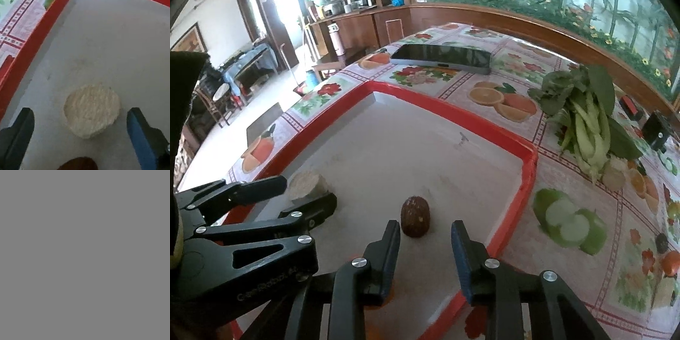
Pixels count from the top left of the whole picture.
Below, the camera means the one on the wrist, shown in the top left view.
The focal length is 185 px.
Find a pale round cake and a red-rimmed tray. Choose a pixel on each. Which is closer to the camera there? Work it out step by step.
Pale round cake: at (92, 111), depth ≈ 10.8 cm
Red-rimmed tray: at (34, 48), depth ≈ 14.3 cm
Depths: 10.8 < 14.3
Answer: pale round cake
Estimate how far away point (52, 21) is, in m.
0.158
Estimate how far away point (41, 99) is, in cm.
13.9
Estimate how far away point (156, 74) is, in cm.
14.9
